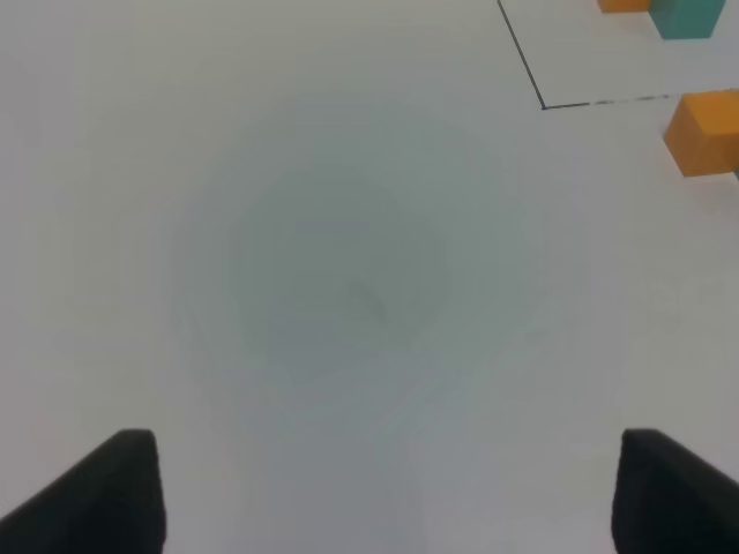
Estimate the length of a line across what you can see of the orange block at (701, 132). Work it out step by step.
Physical span ≈ 5.4 cm
Edge pixels: (701, 94), (701, 174)
Span in the image = 174 − 94 = 80 px
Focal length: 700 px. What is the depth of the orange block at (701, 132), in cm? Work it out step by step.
Distance = focal length × physical span ÷ span in the image = 700 × 5.4 ÷ 80 = 47.3 cm
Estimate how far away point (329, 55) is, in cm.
56.1
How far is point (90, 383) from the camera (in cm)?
39.0
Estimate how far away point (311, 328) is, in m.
0.41
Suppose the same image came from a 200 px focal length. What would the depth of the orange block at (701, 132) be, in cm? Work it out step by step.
Distance = focal length × physical span ÷ span in the image = 200 × 5.4 ÷ 80 = 13.5 cm
